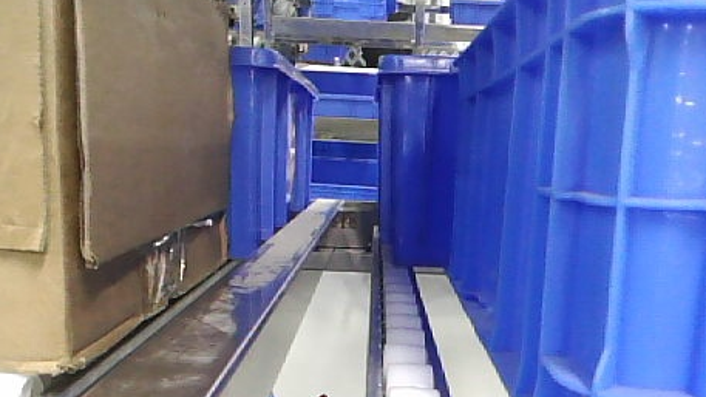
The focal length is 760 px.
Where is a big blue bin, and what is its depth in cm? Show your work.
Location: (275, 98)
Edges: (271, 235), (273, 52)
Span in the image = sqrt((273 - 271)^2 + (235 - 52)^2) = 183 px
Actual span: about 17.8 cm
Depth = focal length * actual span / span in the image = 760 * 17.8 / 183 = 73.9 cm
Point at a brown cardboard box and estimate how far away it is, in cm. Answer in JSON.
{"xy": [62, 85], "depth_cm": 28.8}
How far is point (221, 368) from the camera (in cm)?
34.0
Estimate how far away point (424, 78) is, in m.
0.60
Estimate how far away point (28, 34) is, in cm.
28.1
